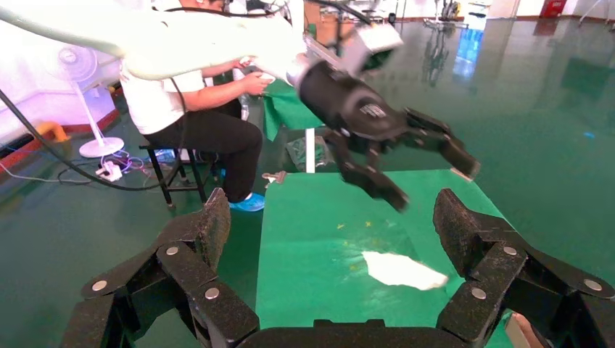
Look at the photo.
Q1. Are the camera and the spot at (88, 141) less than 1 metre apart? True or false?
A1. false

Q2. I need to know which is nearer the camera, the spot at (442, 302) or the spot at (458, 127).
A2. spot at (442, 302)

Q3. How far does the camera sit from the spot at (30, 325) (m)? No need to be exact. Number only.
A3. 1.3

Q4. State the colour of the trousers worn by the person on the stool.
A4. Black

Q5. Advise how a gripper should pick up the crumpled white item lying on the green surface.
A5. Pinch a raised edge gently and lift it slowly.

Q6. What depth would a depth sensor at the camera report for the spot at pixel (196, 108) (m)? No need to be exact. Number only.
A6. 1.3

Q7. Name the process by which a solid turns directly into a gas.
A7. Sublimation

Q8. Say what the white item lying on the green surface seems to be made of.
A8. Thin cloth or paper

